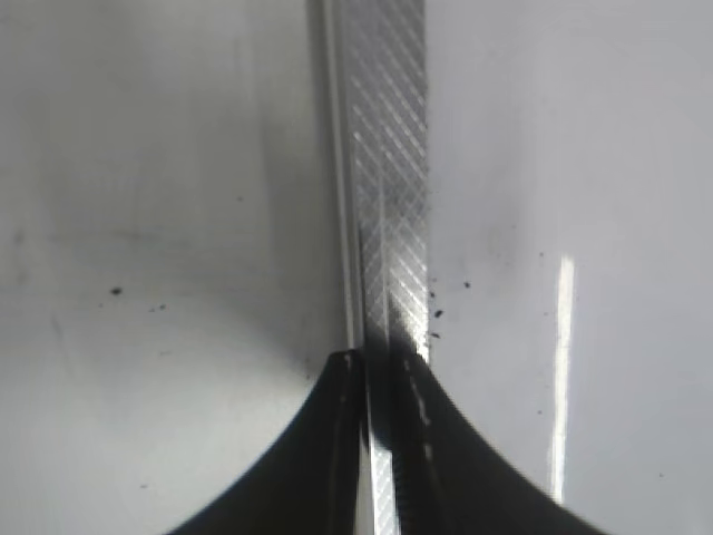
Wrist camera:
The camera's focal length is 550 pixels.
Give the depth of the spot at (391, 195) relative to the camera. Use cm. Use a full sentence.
The camera sees the spot at (391, 195) at a depth of 10.7 centimeters.
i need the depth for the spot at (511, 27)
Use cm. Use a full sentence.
Along the camera's viewing axis, the spot at (511, 27) is 11.2 centimeters out.
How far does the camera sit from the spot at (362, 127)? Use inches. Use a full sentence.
Looking through the camera, the spot at (362, 127) is about 4.0 inches away.
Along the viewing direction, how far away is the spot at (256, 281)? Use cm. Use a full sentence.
From the viewpoint of this photo, the spot at (256, 281) is 11.6 centimeters away.
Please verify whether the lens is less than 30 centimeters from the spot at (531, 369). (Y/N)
Y
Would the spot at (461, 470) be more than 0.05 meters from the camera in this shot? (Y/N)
Y
